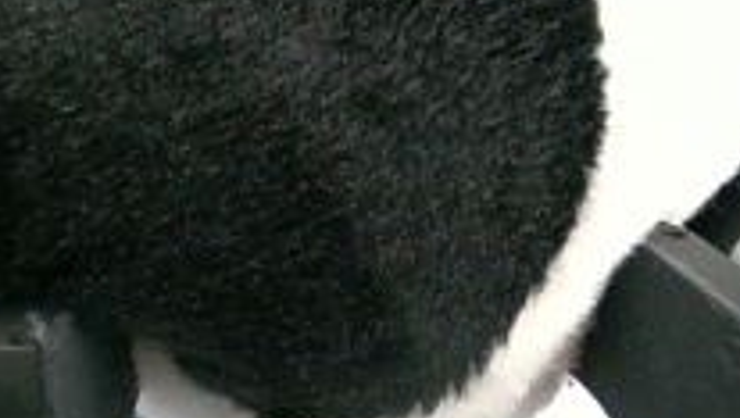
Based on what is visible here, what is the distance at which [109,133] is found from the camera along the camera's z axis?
0.066m

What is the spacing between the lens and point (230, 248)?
8.8cm

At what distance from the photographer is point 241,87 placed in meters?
0.082

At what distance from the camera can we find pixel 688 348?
0.084 m

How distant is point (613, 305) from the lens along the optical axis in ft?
0.316

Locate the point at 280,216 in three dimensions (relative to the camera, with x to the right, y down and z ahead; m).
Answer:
(-0.010, 0.001, 0.087)

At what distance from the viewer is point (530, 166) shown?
0.089m

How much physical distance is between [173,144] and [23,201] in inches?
0.57

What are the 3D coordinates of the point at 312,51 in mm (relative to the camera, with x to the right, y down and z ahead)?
(-6, -17, 82)

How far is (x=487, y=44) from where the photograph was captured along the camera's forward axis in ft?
0.229

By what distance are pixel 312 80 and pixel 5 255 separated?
36 millimetres

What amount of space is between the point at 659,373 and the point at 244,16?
60 millimetres

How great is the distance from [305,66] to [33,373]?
0.041 metres

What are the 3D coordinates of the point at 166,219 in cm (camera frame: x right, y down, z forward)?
(-2.1, 0.1, 8.0)

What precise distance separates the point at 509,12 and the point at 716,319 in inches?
1.48

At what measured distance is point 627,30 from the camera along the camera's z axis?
7.2 cm

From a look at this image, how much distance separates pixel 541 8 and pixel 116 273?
4.6 centimetres

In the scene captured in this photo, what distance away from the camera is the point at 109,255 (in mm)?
71
